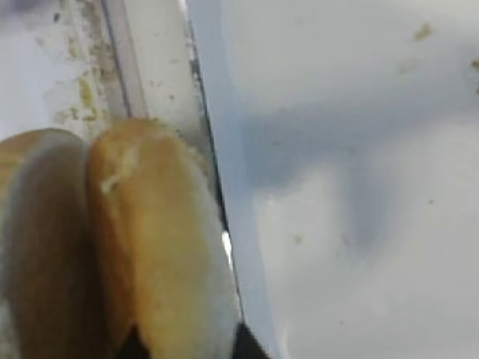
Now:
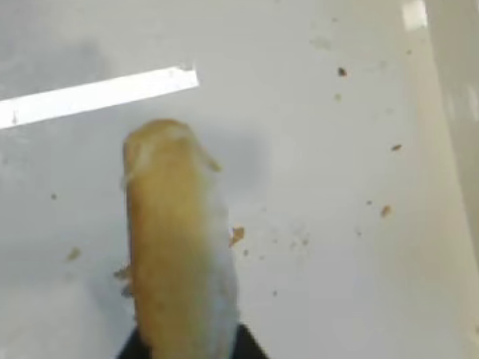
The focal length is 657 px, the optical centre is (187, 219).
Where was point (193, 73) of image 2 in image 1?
out of view
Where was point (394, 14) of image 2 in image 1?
out of view
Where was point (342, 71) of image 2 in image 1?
out of view
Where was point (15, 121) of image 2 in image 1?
out of view
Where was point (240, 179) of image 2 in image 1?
out of view
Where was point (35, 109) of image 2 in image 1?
out of view
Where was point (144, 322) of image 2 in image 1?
moved
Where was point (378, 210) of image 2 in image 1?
out of view
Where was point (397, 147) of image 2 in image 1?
out of view
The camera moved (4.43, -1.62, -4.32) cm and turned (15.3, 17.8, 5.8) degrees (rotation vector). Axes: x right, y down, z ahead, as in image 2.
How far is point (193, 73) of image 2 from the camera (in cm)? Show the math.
Same point in image 1: out of view, so can't triangulate
Depth by eye ≈ 26.1 cm
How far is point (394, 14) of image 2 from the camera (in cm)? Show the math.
Same point in image 1: out of view, so can't triangulate
Depth by eye ≈ 28.7 cm
